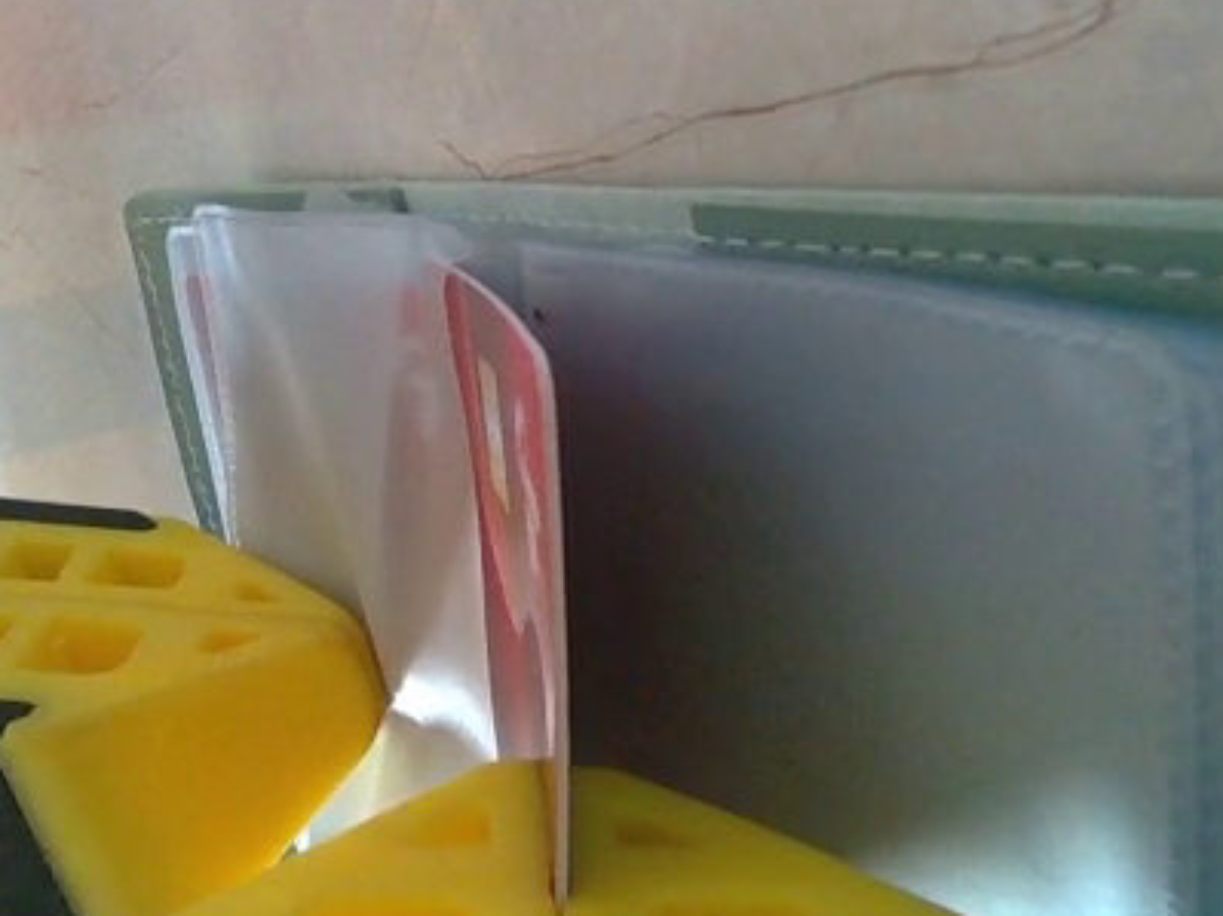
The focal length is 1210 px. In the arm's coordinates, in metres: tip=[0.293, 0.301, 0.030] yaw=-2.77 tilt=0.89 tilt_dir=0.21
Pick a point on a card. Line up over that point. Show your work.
Card: at (510, 497)
Spot straight below the gripper: (703, 750)
Gap right in the picture ≈ -0.015 m
Gap up in the picture ≈ 0.021 m
Picture right, in the arm's axes = (cos(yaw), sin(yaw)) = (cos(-2.77), sin(-2.77)) = (-0.932, -0.363)
Picture up, in the arm's axes = (-sin(yaw), cos(yaw)) = (0.363, -0.932)
Move = gap right * picture right + gap up * picture up = -0.015 * (-0.932, -0.363) + 0.021 * (0.363, -0.932) = (0.022, -0.014) m
Goal = tip + move = (0.293, 0.301) + (0.022, -0.014) = (0.315, 0.287) m
Length of the move = sqrt(0.022^2 + (-0.014)^2) = 0.026 m
Lined up already (within 0.02 m)? 0.026 >= 0.02, so no
